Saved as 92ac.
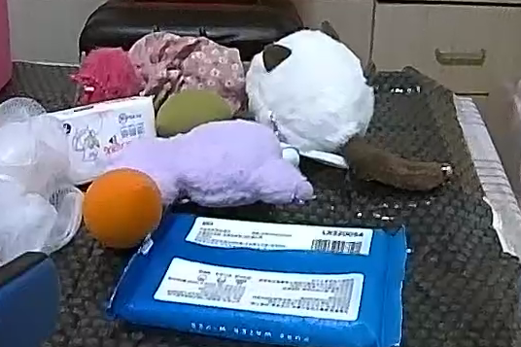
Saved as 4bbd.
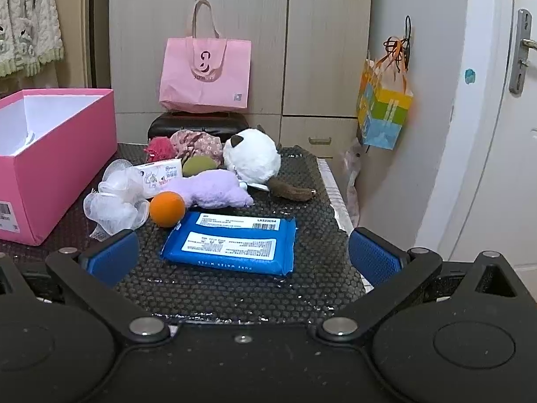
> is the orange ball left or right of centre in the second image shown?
Left
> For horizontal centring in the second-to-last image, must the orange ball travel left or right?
Right
